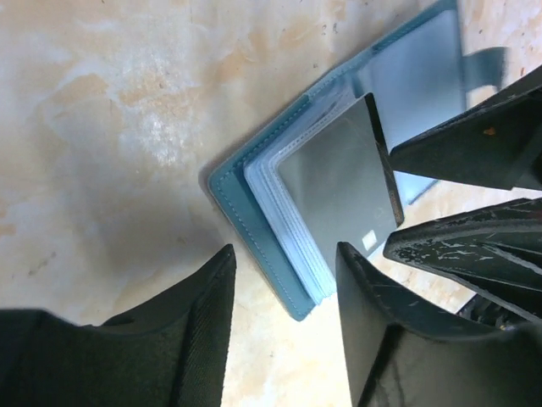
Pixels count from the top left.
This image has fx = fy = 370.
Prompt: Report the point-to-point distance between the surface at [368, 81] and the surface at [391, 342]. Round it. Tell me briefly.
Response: Straight line: 13 cm.

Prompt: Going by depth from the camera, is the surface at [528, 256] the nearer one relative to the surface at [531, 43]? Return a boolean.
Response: True

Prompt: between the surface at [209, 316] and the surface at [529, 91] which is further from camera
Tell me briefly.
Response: It would be the surface at [529, 91].

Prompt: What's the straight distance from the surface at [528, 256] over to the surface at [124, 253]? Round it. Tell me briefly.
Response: About 14 cm apart.

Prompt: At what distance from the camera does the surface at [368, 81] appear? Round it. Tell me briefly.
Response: The depth is 17 cm.

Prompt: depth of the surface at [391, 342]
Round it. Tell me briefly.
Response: About 7 cm.

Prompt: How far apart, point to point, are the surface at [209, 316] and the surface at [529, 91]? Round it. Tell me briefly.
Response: approx 15 cm

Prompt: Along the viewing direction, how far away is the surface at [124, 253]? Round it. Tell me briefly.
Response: Roughly 13 cm from the viewpoint.

